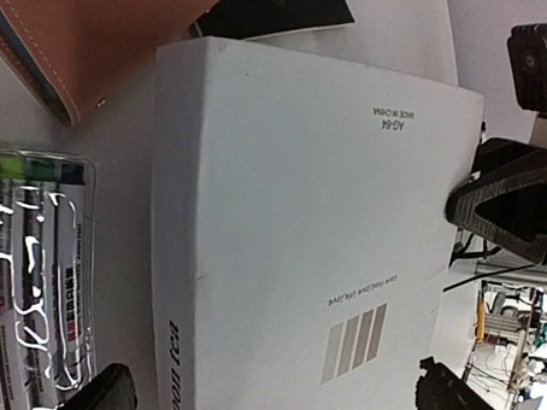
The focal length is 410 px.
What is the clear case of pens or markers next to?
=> The white box
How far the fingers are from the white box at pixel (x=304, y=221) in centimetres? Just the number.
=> 5.8
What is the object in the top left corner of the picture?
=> It is a brown, leather-like item with stitching along its edge.
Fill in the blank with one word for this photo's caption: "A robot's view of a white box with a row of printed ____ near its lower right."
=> Stripes
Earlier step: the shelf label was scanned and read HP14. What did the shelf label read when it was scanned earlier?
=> The shelf label read HP14.
